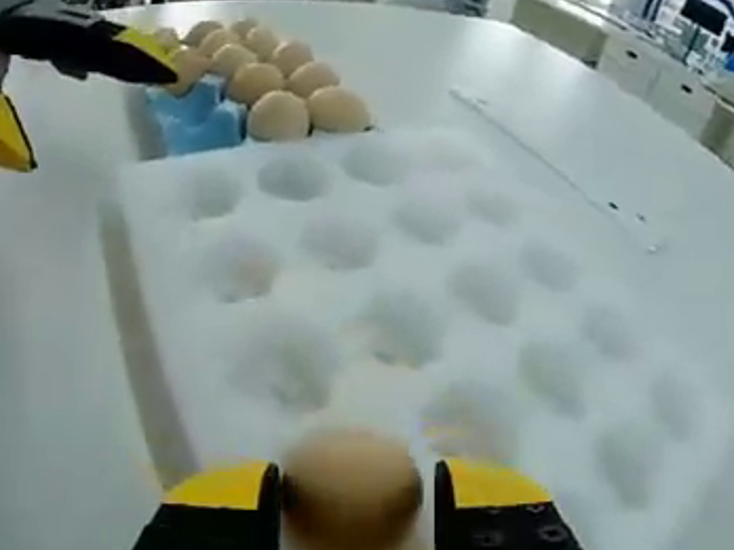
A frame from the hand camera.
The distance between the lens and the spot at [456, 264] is 21.7 centimetres.
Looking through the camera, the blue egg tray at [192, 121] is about 27.8 centimetres away.
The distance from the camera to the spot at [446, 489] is 9.8 centimetres.
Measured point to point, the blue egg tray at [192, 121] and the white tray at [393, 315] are 20.2 centimetres apart.
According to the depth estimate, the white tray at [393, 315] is 18.6 centimetres from the camera.
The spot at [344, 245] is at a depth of 21.0 centimetres.
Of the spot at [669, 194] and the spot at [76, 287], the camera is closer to the spot at [76, 287].
